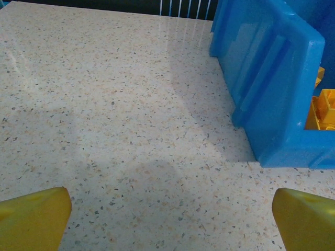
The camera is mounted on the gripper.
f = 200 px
**is the gripper right of the yellow lego located at x=324, y=107
Options: No | Yes**
No

**From the tips of the fingers, how far forward along the approach axis is the yellow lego located at x=324, y=107?
Options: 5 inches | 8 inches**
5 inches

